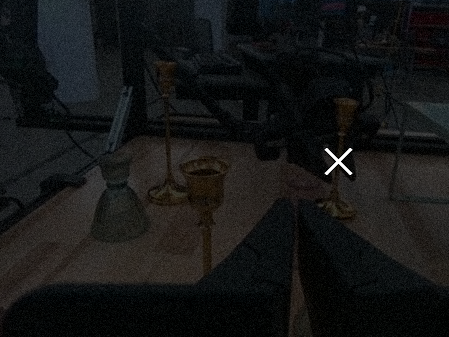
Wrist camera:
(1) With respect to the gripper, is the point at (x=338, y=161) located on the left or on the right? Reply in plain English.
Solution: I'm going with right.
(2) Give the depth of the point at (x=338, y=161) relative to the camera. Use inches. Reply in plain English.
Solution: Depth: 18.7 in.
